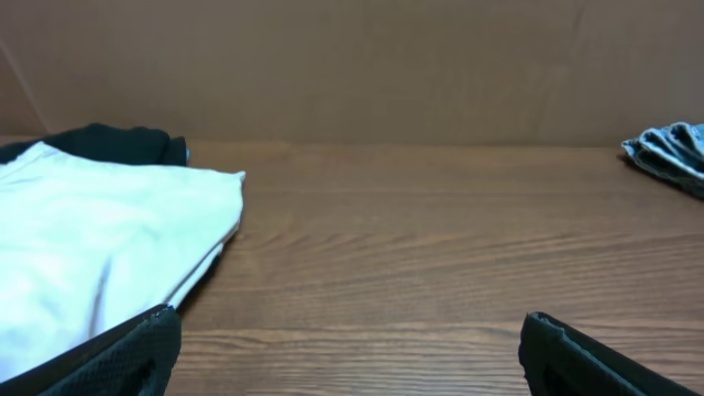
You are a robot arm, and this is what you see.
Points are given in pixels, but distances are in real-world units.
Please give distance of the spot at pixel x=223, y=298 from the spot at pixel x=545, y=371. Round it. Just about 27 cm.
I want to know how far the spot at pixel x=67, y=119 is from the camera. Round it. It's about 54 cm away.
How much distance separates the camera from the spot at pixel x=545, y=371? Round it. It's 8 cm away.
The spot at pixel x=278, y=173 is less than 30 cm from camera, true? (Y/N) N
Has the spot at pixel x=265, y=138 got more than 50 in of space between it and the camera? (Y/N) N
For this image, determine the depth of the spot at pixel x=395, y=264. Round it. The spot at pixel x=395, y=264 sits about 35 cm away.
